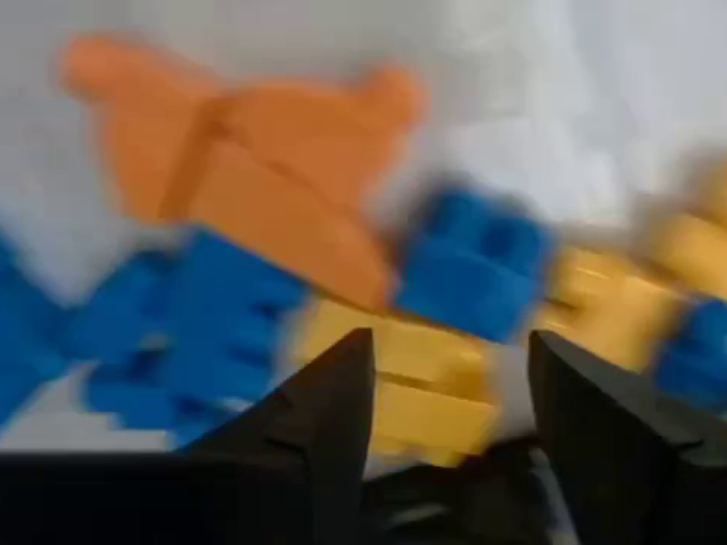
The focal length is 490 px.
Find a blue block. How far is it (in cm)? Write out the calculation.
Pixel: (471, 273)
Opposite edges: (406, 239), (546, 286)
Apparent size = √((546 - 406)² + (286 - 239)²) = 148 px
Actual size ≈ 6.9 cm
Distance = focal length × actual size / apparent size = 490 × 6.9 / 148 = 22.8 cm
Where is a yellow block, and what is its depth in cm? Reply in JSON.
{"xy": [408, 380], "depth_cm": 25.6}
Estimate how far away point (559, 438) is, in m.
0.089
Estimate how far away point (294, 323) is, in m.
0.249
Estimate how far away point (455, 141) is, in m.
0.229
